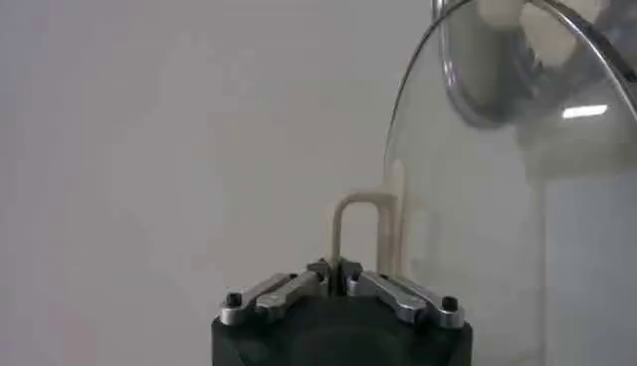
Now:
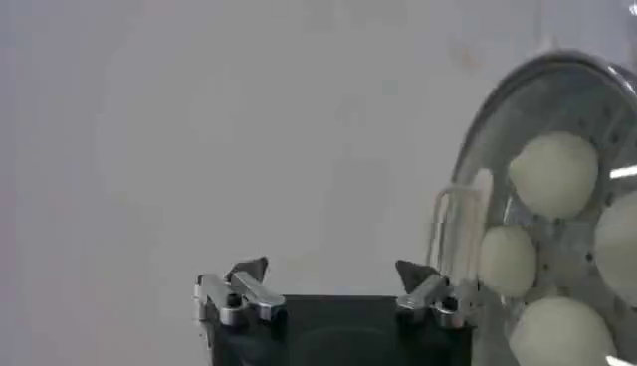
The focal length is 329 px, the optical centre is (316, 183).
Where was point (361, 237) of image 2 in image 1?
[353, 69]
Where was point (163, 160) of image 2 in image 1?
[118, 40]
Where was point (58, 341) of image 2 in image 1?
[86, 245]
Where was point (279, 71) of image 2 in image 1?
out of view
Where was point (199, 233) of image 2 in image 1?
[182, 109]
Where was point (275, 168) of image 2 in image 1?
[241, 17]
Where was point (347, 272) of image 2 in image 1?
[346, 110]
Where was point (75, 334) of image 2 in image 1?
[98, 236]
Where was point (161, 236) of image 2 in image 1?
[145, 122]
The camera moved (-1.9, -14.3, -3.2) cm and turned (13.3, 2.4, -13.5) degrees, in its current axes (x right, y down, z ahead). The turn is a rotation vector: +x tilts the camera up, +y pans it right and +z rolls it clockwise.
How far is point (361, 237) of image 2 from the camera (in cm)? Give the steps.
Same point in image 1: (353, 69)
Lens distortion: small
Corrected for the turn = (353, 69) rotated by (-13.3, -2.4, 13.5) degrees = (353, 159)
Disparity in y = 159 − 237 = -78 px
Pixels from centre = 159 − 183 = -24 px
Depth = (focal length × move down − pixels from centre × move ahead) ÷ disparity = (329 × (-14.3) − (-24) × (-3.2)) ÷ (-78) = (-4704.7 − 76.8) ÷ (-78) = -4781.5 ÷ (-78) = 61.3 cm
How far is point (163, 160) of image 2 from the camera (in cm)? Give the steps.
Same point in image 1: (118, 40)
Lens distortion: small
Corrected for the turn = (118, 40) rotated by (-13.3, -2.4, 13.5) degrees = (145, 81)
Disparity in y = 81 − 160 = -79 px
Pixels from centre = 81 − 183 = -102 px
Depth = (focal length × move down − pixels from centre × move ahead) ÷ disparity = (329 × (-14.3) − (-102) × (-3.2)) ÷ (-79) = (-4704.7 − 326.4) ÷ (-79) = -5031.1 ÷ (-79) = 63.7 cm
